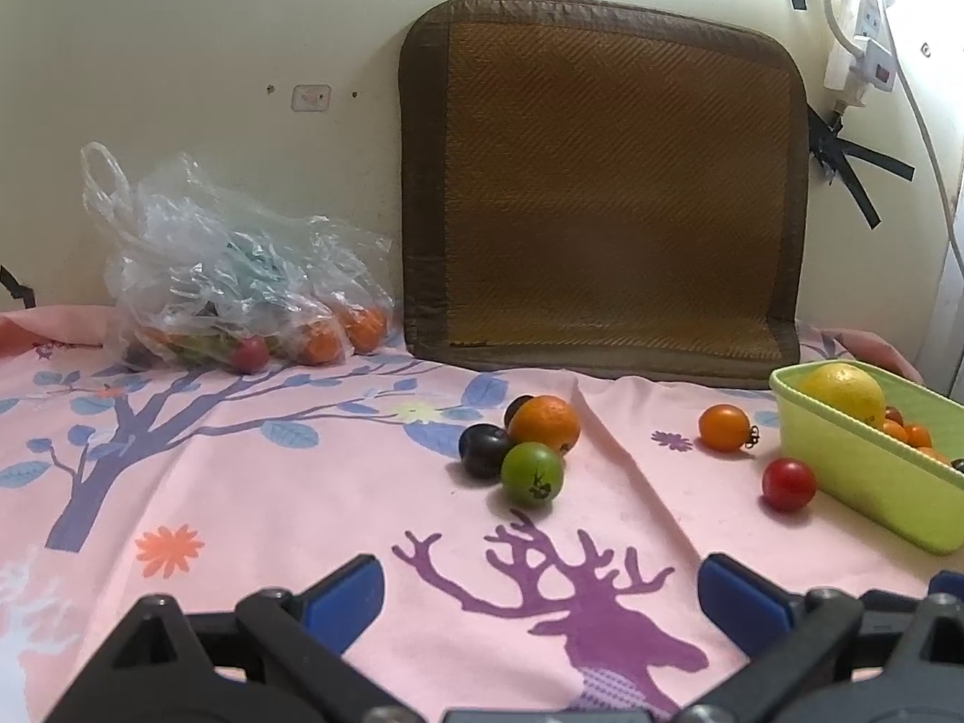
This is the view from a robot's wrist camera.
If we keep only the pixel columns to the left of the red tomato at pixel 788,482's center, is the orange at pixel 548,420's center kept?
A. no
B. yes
B. yes
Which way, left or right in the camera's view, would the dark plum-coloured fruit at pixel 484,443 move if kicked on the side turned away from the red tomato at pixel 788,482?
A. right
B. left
A. right
